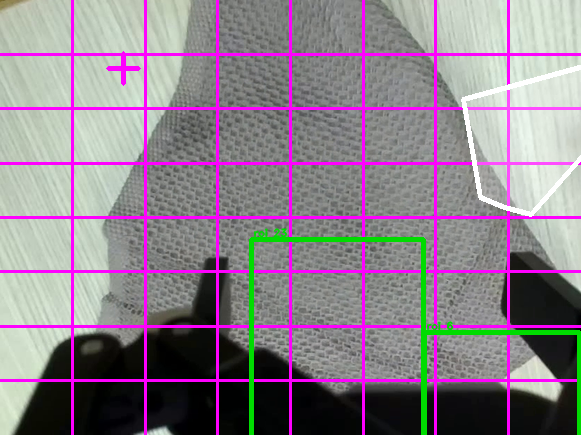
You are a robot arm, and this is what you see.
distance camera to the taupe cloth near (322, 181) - 320 millimeters.
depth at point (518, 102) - 311 millimeters.
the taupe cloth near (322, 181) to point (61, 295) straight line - 206 millimeters.
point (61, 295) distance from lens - 364 millimeters.
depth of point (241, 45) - 312 millimeters.
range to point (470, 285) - 344 millimeters.
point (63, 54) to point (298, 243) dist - 190 millimeters.
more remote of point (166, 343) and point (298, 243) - Point (298, 243).
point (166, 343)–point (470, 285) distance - 276 millimeters.
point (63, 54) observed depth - 318 millimeters.
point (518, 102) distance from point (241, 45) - 169 millimeters.
